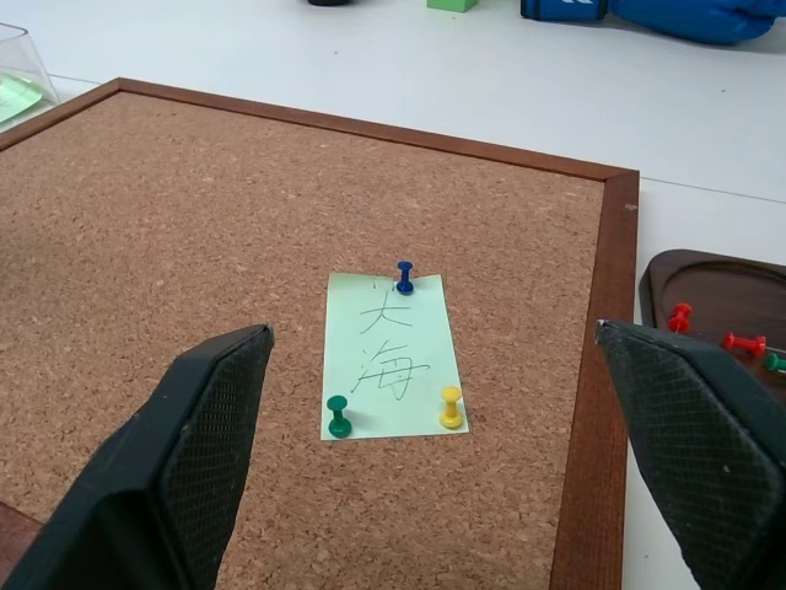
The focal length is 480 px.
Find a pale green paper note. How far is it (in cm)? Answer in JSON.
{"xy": [387, 358], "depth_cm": 18.2}
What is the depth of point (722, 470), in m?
0.065
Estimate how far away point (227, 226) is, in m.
0.239
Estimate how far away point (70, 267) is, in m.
0.217
